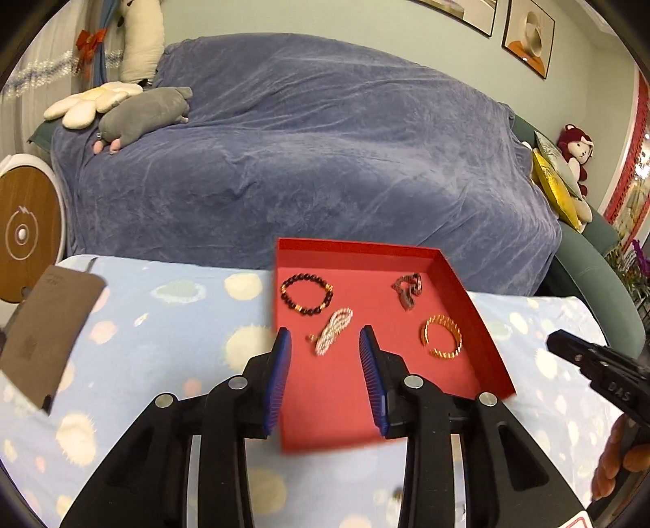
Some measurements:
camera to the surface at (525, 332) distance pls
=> approximately 32.9 centimetres
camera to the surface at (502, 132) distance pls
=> approximately 103.3 centimetres
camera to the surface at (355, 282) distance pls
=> approximately 34.3 centimetres
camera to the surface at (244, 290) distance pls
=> approximately 30.0 centimetres
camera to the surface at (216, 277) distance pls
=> approximately 30.4 centimetres
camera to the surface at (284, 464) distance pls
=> approximately 16.8 centimetres
